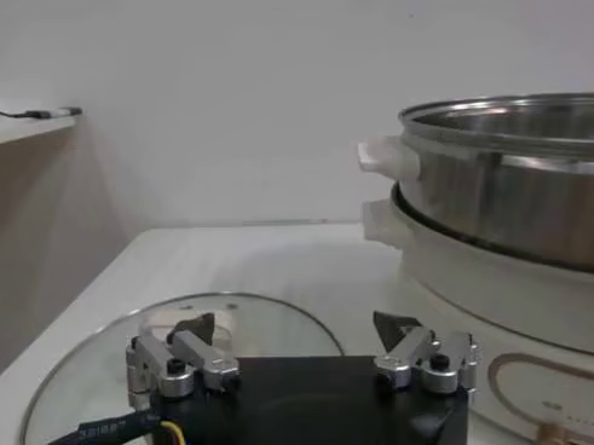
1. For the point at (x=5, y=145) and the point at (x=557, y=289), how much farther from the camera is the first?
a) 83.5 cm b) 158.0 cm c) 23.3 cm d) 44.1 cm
d)
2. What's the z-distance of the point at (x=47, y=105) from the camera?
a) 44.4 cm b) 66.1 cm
b)
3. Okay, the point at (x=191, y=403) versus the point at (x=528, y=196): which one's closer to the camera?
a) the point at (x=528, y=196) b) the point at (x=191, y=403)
b)
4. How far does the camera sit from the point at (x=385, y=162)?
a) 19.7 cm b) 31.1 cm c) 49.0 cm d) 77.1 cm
b)
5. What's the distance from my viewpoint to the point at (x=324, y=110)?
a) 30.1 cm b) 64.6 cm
b)
